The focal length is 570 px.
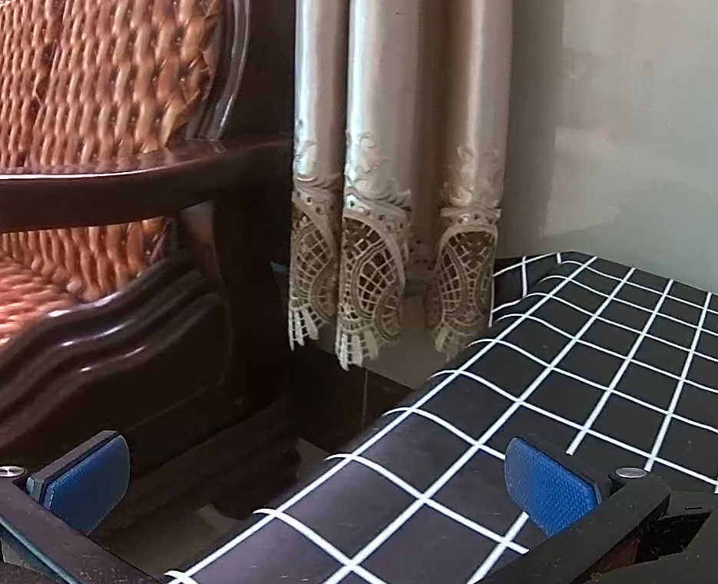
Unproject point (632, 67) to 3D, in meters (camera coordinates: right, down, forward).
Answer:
(0.270, -0.218, 0.486)

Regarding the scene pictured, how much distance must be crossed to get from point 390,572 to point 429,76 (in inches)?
17.84

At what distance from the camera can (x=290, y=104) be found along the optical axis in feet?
2.05

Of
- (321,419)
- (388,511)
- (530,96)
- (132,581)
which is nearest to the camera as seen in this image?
(132,581)

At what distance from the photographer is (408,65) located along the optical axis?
48.9 centimetres

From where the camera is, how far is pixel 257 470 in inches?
28.38

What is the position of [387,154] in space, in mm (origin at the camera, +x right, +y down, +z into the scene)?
(26, -124, 509)

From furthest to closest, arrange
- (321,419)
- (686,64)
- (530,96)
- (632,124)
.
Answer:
1. (321,419)
2. (530,96)
3. (632,124)
4. (686,64)

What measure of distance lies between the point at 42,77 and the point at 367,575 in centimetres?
101.4

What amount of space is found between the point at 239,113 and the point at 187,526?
0.49 m

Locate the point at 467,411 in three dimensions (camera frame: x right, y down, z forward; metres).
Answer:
(0.055, 0.060, 0.283)

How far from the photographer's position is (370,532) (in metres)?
0.21

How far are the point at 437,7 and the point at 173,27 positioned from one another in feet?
1.09

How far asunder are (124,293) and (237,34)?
1.037 ft

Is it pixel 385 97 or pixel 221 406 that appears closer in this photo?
pixel 385 97

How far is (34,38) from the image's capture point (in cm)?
89.6

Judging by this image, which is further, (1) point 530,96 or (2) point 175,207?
(1) point 530,96

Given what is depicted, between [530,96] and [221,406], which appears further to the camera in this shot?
[221,406]

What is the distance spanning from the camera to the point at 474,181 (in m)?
0.55

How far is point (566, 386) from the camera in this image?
0.31 m

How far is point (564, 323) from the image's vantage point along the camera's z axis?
15.09 inches

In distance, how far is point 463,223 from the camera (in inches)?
22.05

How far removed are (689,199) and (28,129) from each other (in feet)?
3.35
